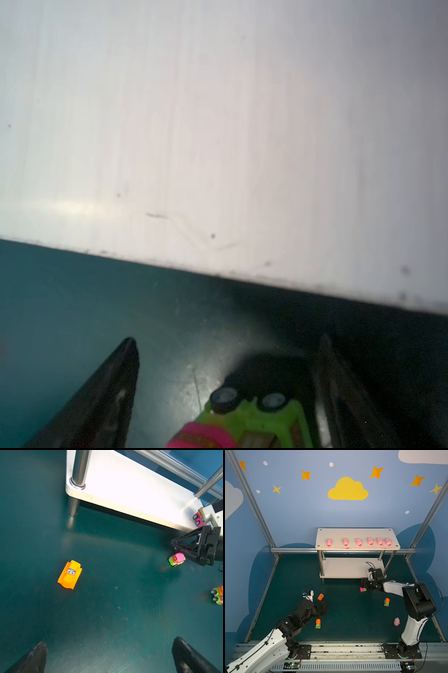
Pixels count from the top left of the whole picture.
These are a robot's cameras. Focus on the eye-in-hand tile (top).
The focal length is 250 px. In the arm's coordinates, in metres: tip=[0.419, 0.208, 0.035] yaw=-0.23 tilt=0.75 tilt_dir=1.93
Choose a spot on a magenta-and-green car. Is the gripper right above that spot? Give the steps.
Magenta-and-green car: pixel (253, 419)
Spot straight below the gripper: (241, 330)
Offset right in the picture ~ 0.011 m
Offset up in the picture ~ -0.023 m
Picture right, in the arm's axes = (cos(yaw), sin(yaw)) = (cos(-0.23), sin(-0.23)) = (0.974, -0.228)
Picture up, in the arm's axes = (-sin(yaw), cos(yaw)) = (0.228, 0.974)
Move = offset right * picture right + offset up * picture up = 0.011 * (0.974, -0.228) + (-0.023) * (0.228, 0.974) = (0.005, -0.025) m
Goal = tip + move = (0.419, 0.208) + (0.005, -0.025) = (0.424, 0.183) m
Length of the move = sqrt(0.005**2 + (-0.025)**2) = 0.025 m
Lined up (within 0.02 m)? 0.025 >= 0.02, so no
